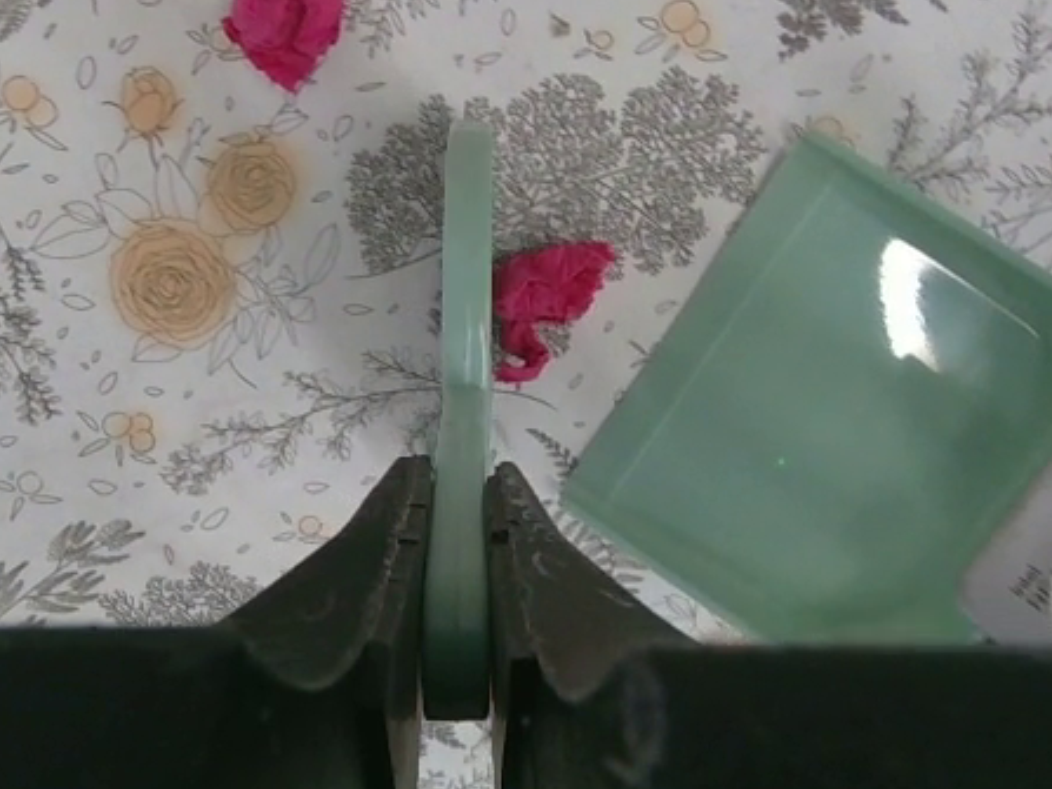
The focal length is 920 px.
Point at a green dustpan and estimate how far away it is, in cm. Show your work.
Location: (869, 378)
Opposite edges: (740, 620), (997, 240)
Span in pixels = √((997 - 740)² + (620 - 240)²) = 459 px
Real span ≈ 14.6 cm
Depth = focal length · real span / span in pixels = 920 · 14.6 / 459 = 29.3 cm
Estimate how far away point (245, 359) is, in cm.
29.8
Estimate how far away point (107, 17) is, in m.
0.273
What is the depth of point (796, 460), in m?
0.305
